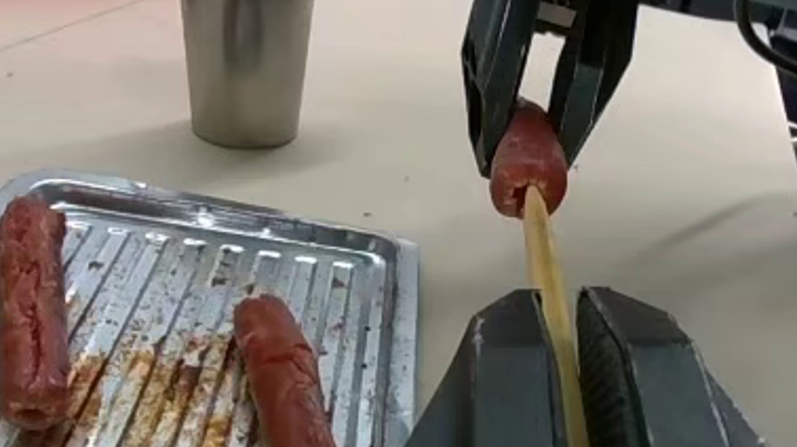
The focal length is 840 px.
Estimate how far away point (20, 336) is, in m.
0.22
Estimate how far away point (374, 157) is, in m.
0.40
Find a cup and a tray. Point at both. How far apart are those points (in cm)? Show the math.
Cup: at (249, 34), depth ≈ 35.9 cm
Tray: at (378, 311), depth ≈ 28.0 cm
Offset across the image ≈ 13.4 cm
Depth offset = 35.9 - 28.0 = 7.9 cm
Straight-line distance = √(offset across the image² + depth offset²) = √(13.4² + 7.9²) = 15.6 cm
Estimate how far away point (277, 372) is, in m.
0.23
